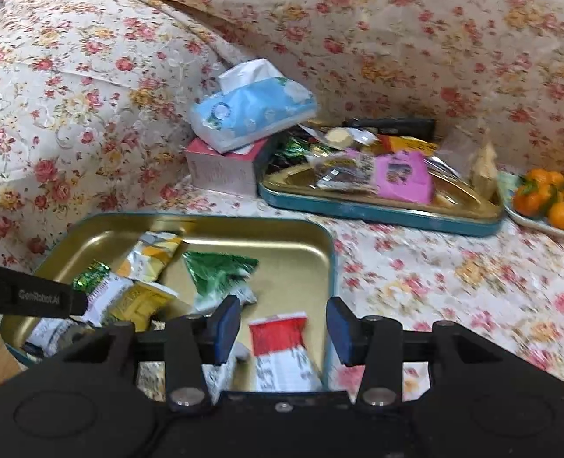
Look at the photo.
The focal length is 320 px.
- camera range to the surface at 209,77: 45.0 centimeters
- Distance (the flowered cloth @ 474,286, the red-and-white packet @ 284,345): 18.9 centimeters
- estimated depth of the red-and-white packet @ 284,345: 23.7 centimeters
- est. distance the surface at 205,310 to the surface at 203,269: 3.7 centimeters
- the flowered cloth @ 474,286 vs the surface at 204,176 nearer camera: the flowered cloth @ 474,286
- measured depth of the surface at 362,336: 9.2 centimeters
